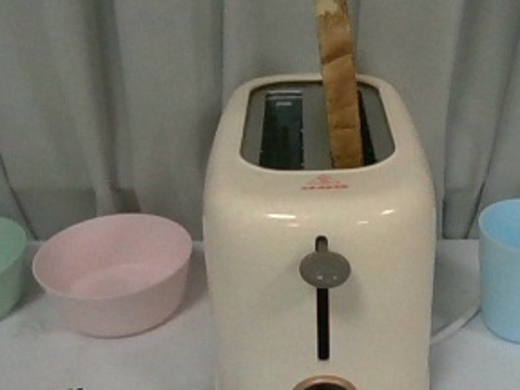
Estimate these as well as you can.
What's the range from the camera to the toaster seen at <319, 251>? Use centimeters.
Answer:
~34.7 centimeters.
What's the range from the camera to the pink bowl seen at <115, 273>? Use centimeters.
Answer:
~58.1 centimeters.
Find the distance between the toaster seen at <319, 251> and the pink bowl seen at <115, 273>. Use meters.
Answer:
~0.283 meters.
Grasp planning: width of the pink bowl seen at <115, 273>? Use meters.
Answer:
~0.111 meters.
